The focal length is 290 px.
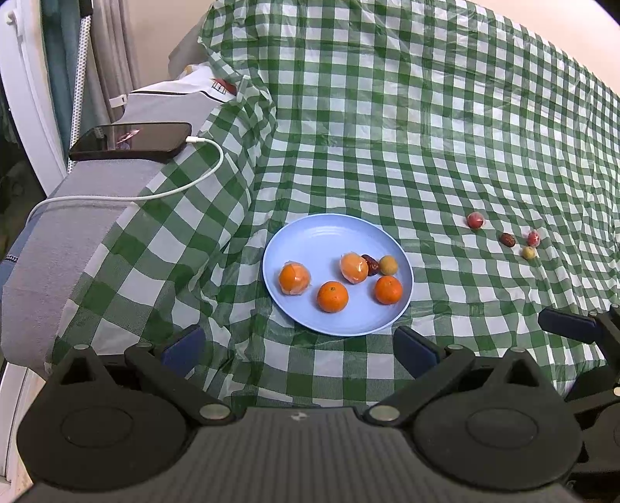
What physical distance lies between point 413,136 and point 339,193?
27.3 cm

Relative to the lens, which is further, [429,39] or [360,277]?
[429,39]

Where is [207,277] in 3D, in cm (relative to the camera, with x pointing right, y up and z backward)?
(-12.2, -3.1, -32.6)

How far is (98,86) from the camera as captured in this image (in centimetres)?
55.4

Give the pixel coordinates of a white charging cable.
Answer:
(173, 191)

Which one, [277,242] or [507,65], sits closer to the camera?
[277,242]

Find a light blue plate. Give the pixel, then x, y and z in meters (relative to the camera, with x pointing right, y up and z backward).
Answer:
(310, 240), at (0.001, 0.016, -0.417)

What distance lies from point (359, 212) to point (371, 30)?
0.441 metres

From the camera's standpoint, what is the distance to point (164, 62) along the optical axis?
2.364ft

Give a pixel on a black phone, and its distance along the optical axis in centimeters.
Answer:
(132, 141), 28.2 centimeters

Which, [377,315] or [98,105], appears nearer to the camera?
[377,315]

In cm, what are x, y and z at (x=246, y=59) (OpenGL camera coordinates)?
(-14.1, 44.1, -54.0)

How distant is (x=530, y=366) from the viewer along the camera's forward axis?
0.069 metres

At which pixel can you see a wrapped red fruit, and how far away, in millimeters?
(475, 220), 475 millimeters

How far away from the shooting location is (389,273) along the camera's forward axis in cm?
38.4

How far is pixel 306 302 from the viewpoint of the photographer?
1.155 feet

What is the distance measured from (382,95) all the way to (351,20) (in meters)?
0.199

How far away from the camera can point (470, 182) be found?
57.4 cm

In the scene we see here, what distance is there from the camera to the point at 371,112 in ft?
1.954

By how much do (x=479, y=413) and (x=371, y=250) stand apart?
36.9cm

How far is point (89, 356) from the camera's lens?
6.9 cm

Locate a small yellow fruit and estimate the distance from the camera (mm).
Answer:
[387,265], 384 mm
